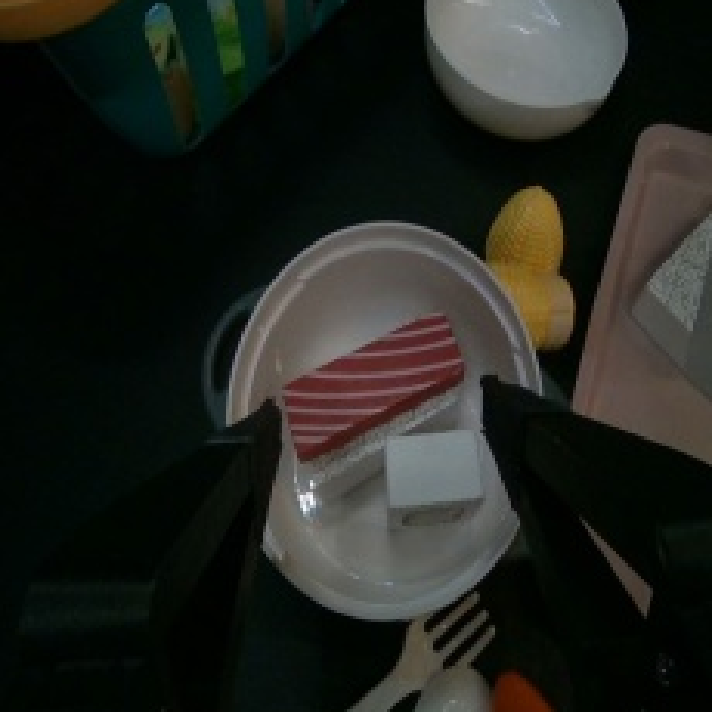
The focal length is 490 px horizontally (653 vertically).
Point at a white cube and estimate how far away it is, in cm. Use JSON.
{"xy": [434, 478], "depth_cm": 17.8}
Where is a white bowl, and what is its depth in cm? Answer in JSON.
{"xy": [534, 32], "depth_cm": 29.7}
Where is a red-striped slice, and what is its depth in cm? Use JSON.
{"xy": [373, 379], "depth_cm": 19.7}
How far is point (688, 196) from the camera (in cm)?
25.7
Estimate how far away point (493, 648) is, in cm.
18.4
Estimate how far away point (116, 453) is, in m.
0.220
